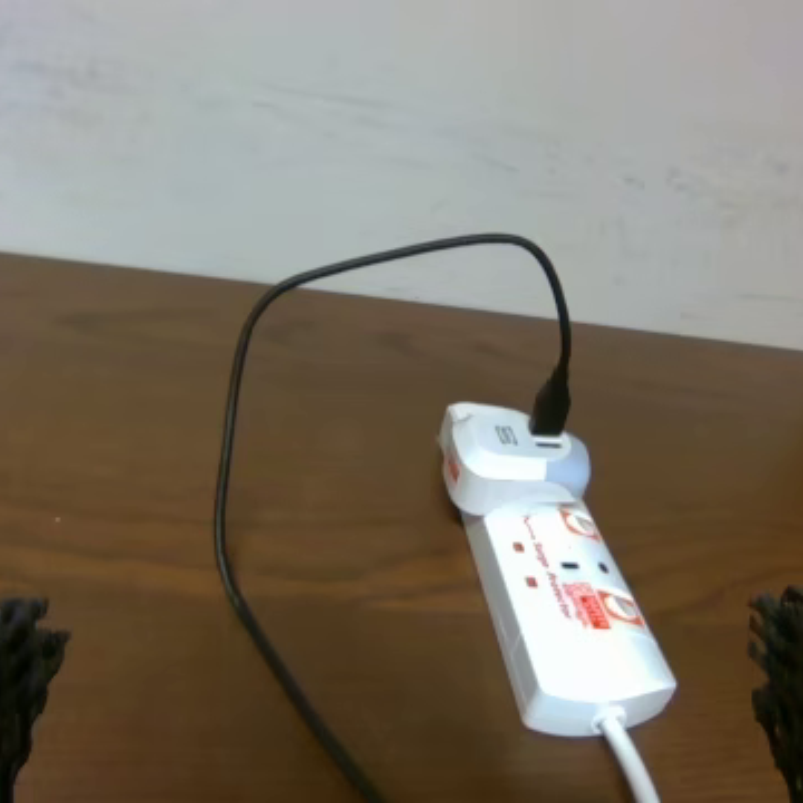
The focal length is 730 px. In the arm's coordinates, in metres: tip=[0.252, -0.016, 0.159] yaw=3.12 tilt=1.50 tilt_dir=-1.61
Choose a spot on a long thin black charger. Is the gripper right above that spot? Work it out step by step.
Long thin black charger: pixel (552, 402)
Spot straight below the gripper: below the picture
Offset right in the picture ≈ 0.092 m
Offset up in the picture ≈ 0.243 m
Picture right, in the arm's axes = (cos(yaw), sin(yaw)) = (cos(3.12), sin(3.12)) = (-1.000, 0.022)
Picture up, in the arm's axes = (-sin(yaw), cos(yaw)) = (-0.022, -1.000)
Move = offset right * picture right + offset up * picture up = 0.092 * (-1.000, 0.022) + 0.243 * (-0.022, -1.000) = (-0.097, -0.241) m
New position = tip + move = (0.252, -0.016) + (-0.097, -0.241) = (0.155, -0.257) m
Length of the move = sqrt((-0.097)^2 + (-0.241)^2) = 0.260 m
Lined up (within 0.02 m)? 0.260 >= 0.02, so no
